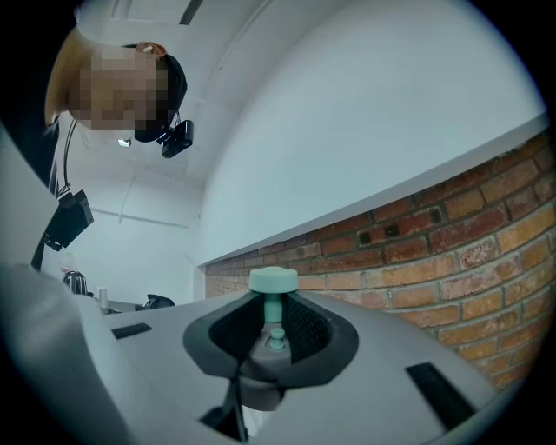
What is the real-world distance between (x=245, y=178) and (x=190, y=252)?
6.499 feet

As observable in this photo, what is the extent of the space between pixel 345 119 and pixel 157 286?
2.652 metres

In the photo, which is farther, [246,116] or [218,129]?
[218,129]

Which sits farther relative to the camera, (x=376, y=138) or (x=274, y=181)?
(x=274, y=181)

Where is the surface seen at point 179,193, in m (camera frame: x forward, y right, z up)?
(2.193, -1.842, 0.630)

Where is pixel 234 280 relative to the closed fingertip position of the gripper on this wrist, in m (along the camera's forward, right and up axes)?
(0.858, -0.301, -0.374)

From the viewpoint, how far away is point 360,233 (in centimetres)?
33.8

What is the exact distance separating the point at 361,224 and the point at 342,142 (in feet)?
0.756

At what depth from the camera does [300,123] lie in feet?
1.341

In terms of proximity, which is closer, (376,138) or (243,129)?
(376,138)

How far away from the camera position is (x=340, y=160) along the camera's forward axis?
0.888ft

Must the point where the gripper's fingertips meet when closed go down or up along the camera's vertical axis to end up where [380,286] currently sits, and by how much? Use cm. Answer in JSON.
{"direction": "down", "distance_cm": 10.4}

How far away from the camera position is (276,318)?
3.81 inches

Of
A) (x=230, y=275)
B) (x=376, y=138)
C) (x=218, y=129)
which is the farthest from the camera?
(x=218, y=129)

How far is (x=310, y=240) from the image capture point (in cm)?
48.0

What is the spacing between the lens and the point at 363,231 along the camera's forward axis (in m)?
0.333

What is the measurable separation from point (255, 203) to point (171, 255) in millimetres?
2129

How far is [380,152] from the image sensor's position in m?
0.196

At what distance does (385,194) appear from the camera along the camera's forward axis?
0.674 feet

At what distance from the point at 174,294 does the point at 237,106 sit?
9.249ft

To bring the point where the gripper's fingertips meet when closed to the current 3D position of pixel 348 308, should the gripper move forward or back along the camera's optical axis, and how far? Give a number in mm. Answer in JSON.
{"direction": "back", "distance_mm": 37}

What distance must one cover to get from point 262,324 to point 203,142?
2.375 m

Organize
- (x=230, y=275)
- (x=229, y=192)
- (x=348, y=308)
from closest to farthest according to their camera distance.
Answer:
1. (x=348, y=308)
2. (x=229, y=192)
3. (x=230, y=275)

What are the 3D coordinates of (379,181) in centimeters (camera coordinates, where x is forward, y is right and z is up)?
(19.8, 19.4, 8.2)

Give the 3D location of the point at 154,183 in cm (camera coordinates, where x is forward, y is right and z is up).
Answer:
(190.4, -226.5, 79.3)

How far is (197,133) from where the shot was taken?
1.529m

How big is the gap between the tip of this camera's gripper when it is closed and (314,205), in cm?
25.6
